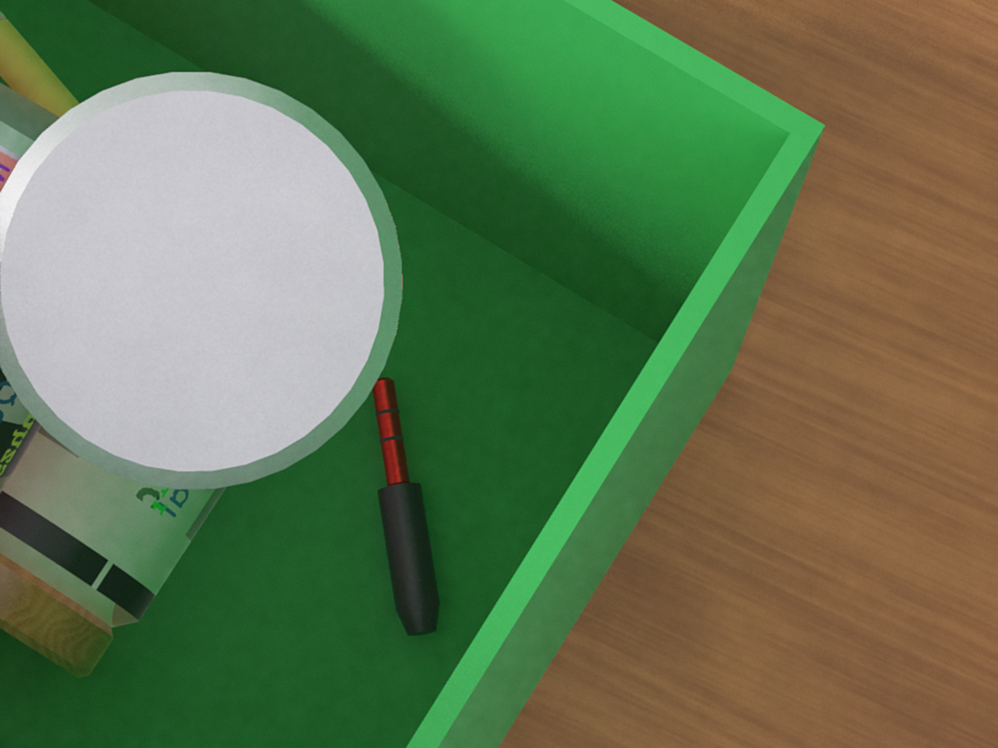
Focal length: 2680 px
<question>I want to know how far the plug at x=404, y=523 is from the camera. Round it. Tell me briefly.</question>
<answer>Estimated at 71 cm.</answer>
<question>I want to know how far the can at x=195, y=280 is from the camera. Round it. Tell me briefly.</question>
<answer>Estimated at 54 cm.</answer>
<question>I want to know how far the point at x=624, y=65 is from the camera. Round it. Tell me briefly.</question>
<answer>Estimated at 53 cm.</answer>
